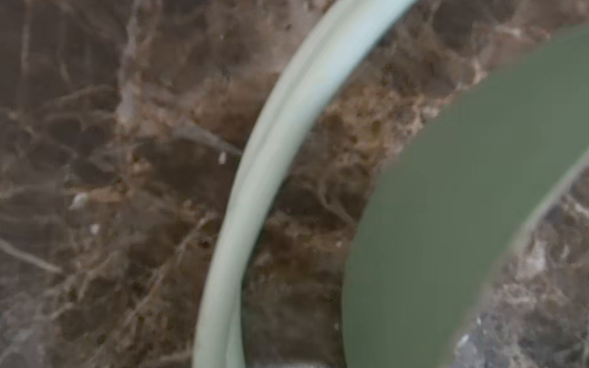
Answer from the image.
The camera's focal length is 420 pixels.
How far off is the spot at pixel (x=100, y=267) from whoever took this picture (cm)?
9.1cm
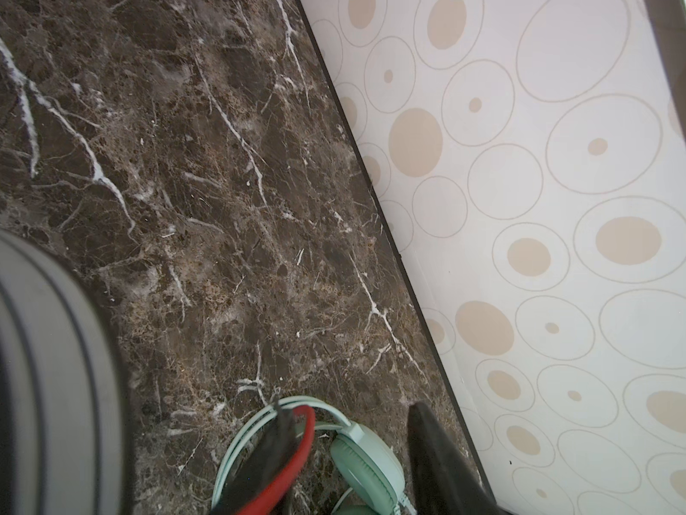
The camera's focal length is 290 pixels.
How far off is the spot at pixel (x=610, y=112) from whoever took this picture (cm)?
30.7cm
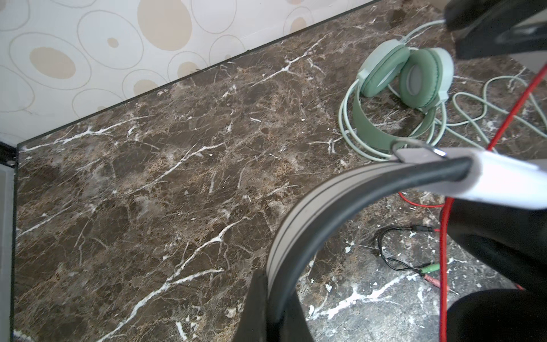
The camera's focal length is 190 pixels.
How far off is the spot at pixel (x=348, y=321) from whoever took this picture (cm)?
27.5cm
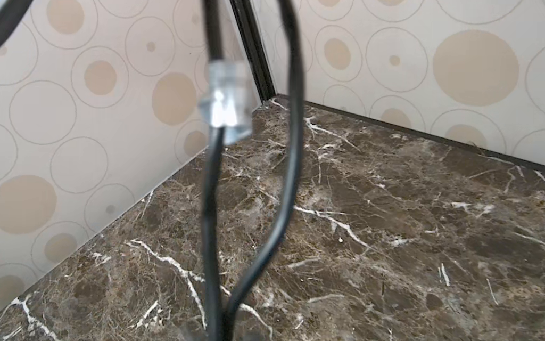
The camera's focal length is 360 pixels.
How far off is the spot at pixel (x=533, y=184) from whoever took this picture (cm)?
47.9cm
